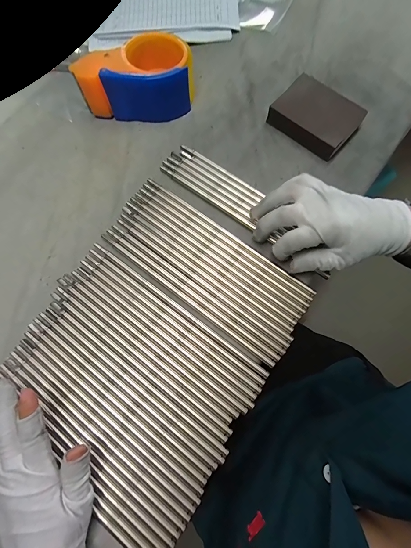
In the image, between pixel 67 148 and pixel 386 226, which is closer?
pixel 386 226

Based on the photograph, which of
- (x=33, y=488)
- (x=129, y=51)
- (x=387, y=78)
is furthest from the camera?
(x=387, y=78)

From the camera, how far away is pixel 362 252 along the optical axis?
0.249m

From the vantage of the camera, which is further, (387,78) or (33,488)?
(387,78)

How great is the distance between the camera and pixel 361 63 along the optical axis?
1.179 ft

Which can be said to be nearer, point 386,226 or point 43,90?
point 386,226

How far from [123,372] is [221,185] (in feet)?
0.779

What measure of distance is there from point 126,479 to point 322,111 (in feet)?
1.456

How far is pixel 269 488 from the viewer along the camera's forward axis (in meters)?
0.220

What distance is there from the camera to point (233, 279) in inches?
11.28

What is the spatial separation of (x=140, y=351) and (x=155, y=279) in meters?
0.078

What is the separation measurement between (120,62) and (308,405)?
1.486 ft

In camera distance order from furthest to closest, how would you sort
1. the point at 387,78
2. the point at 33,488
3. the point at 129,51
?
the point at 387,78, the point at 129,51, the point at 33,488

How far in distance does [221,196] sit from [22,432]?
301 millimetres

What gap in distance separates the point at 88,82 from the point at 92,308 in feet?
0.866

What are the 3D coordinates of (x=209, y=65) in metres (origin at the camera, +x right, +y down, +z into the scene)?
(0.006, -0.297, 0.372)

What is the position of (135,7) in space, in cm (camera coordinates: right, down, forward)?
(-11.0, -41.6, 40.8)

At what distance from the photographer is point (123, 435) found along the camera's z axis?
25.4cm

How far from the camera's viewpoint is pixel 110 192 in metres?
0.324

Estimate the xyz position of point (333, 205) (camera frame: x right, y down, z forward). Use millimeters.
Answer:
(120, -64, 247)

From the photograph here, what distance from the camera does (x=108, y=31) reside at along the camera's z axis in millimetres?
390

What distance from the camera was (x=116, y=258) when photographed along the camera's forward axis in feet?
0.986

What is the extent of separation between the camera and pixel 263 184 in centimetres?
31.9
